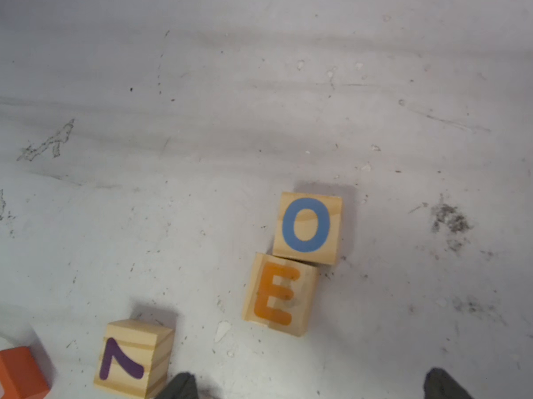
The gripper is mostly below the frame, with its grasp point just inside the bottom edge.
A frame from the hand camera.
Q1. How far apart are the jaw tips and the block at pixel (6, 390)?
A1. 169 millimeters

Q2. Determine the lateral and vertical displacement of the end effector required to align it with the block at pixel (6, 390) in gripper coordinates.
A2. 156 millimeters to the left, 55 millimeters down

